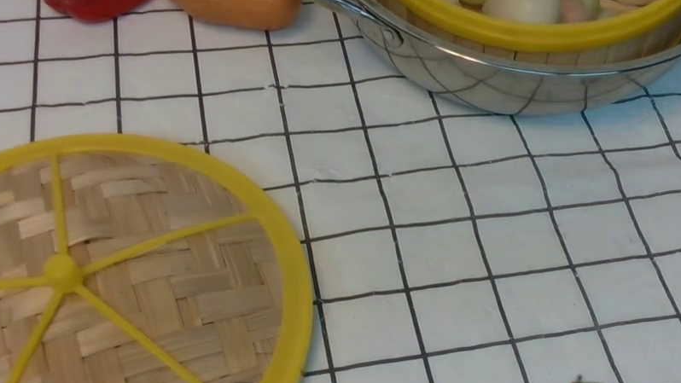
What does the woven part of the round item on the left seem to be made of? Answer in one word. Bamboo
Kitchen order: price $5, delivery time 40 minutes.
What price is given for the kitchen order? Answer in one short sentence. The price given is $5.
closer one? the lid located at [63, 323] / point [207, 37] lid located at [63, 323]
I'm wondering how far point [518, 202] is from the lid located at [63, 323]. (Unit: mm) 248
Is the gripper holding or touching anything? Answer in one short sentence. No gripper can be clearly seen in the photo, so nothing is visibly being held or touched.
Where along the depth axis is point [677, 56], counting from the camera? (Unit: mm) 421
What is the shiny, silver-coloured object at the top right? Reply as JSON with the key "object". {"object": "metal pot"}
